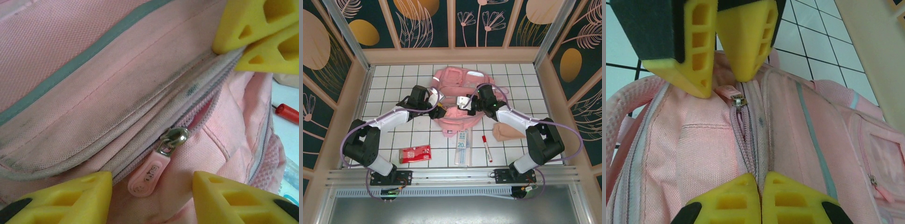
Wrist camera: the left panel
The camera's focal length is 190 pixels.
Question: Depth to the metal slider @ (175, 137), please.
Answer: around 8.3 cm

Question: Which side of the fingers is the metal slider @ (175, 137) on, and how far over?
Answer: right: 1.1 cm

